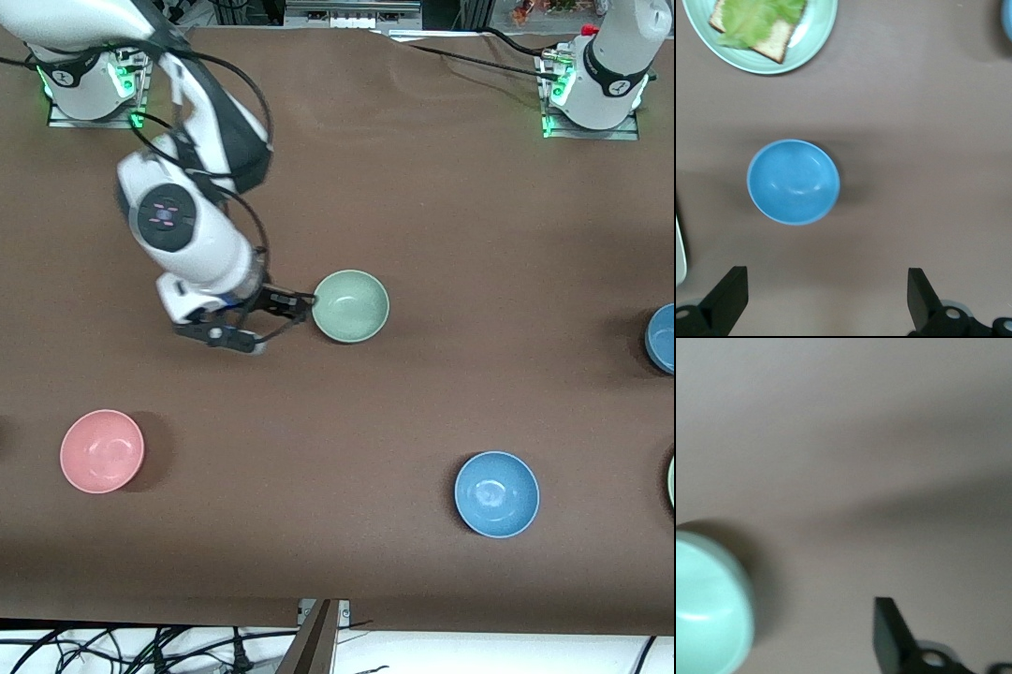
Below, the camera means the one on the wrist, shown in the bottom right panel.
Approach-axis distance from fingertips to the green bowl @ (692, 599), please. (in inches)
Approximately 6.1 inches.
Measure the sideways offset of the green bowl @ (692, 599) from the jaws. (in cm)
Left: 7.8 centimeters.
